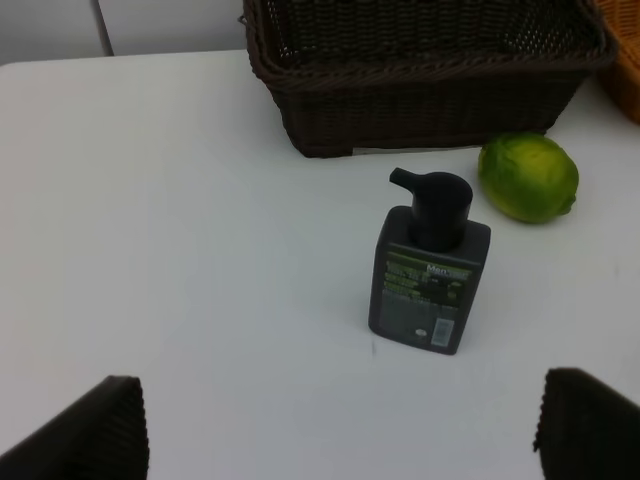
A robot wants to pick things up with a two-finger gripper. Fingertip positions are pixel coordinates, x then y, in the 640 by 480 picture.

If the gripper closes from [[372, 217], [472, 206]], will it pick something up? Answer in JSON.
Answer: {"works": true}

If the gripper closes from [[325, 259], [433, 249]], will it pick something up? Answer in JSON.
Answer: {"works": false, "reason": "finger_hits_object"}

